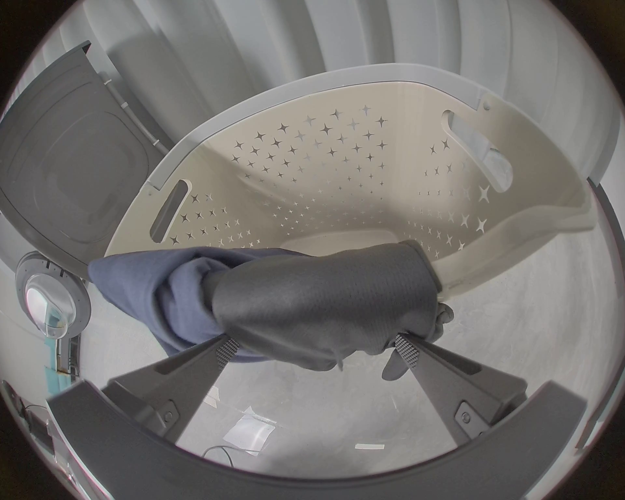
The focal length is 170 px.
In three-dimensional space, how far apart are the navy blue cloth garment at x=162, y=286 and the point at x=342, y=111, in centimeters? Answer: 26.9cm
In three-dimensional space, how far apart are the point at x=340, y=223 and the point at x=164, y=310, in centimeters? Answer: 38.2cm
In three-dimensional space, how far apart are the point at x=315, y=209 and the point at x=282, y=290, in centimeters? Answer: 31.9cm
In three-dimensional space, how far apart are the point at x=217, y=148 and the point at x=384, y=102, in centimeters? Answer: 26.3cm
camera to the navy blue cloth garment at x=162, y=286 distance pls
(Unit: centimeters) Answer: 7.4cm
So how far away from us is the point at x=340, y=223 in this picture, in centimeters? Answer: 40.8cm
